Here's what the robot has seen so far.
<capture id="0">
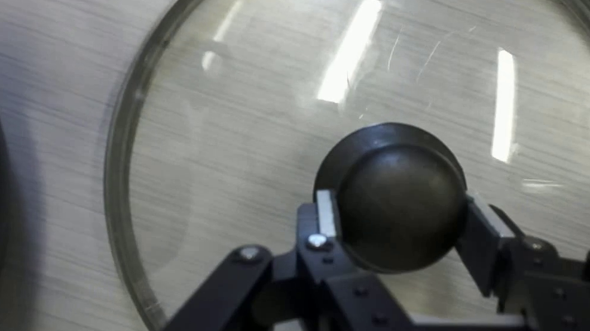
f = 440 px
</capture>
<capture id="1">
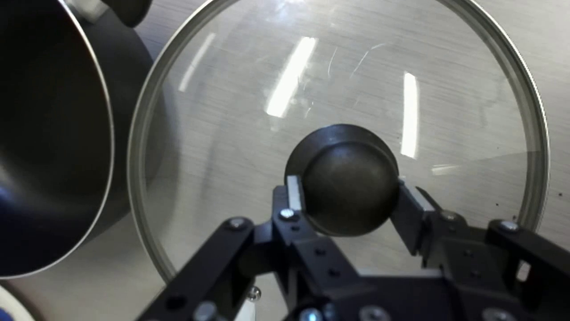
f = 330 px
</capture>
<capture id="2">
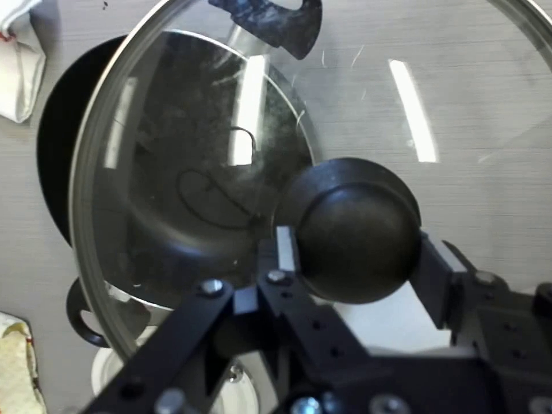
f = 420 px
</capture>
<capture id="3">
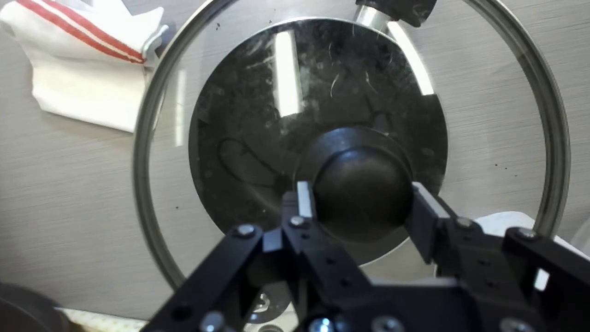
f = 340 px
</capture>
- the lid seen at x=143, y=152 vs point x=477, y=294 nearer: point x=477, y=294
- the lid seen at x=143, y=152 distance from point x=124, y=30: 21.4 centimetres
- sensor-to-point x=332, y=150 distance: 16.5 centimetres
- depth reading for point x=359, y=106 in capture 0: 21.0 centimetres
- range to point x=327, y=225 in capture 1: 15.6 centimetres
